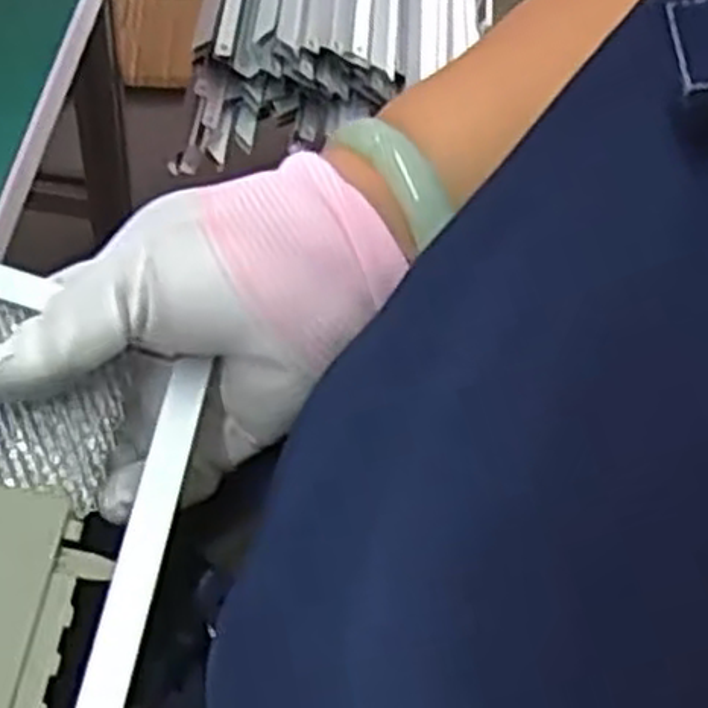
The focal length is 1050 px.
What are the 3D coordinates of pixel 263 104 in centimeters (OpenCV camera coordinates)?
(-5.4, -14.9, 61.2)

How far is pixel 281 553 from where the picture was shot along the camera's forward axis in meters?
0.259

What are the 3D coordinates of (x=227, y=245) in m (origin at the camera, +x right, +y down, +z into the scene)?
(-0.037, -0.032, 0.305)

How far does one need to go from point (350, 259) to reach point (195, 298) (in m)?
0.048

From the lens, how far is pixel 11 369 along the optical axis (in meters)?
0.301

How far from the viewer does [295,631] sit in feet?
0.802

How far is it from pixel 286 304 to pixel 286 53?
0.314m

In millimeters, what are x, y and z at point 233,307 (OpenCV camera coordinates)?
(-35, -14, 305)

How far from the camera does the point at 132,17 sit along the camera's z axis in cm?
136.9

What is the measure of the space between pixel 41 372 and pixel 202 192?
0.073 m

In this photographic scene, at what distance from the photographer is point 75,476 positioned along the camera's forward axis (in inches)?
12.11

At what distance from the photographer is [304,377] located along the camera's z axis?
0.320 meters

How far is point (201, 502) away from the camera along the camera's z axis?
34.9cm

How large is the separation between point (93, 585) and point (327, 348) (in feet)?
0.305

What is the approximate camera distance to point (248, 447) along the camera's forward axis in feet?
1.141

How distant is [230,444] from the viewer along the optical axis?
1.137 feet

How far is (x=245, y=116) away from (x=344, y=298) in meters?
0.329

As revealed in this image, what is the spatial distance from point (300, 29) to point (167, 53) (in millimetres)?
827
